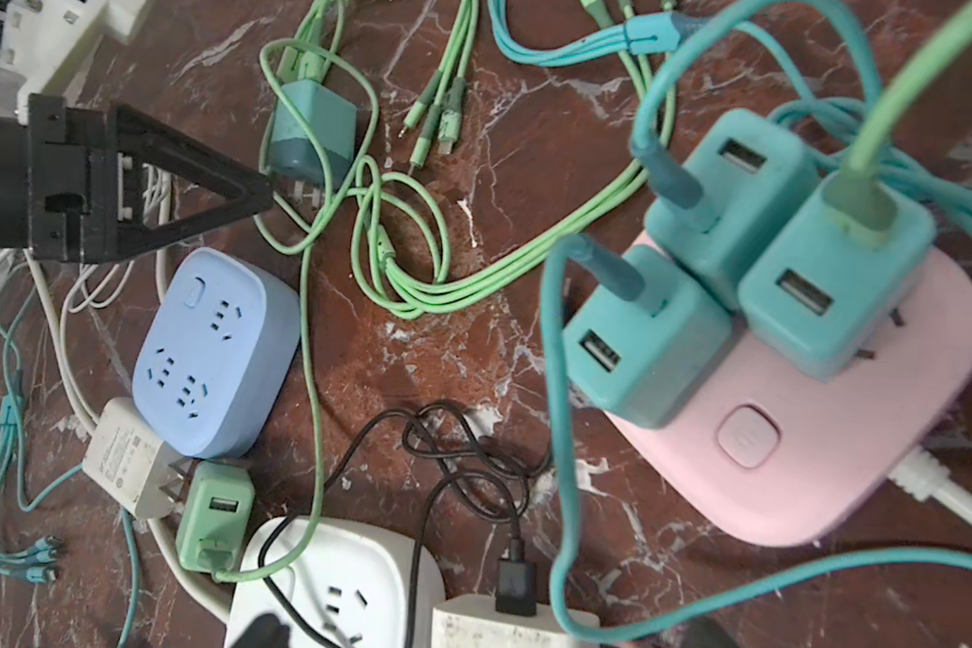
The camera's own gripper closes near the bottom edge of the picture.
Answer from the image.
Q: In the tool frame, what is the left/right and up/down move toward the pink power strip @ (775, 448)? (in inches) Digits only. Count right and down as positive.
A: +3.5, +1.4
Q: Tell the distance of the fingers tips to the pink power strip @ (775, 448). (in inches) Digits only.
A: 4.9
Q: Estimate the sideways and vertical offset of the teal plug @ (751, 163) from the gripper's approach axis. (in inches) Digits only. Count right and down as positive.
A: +2.9, -1.5
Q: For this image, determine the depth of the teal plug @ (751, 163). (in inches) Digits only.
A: 6.4
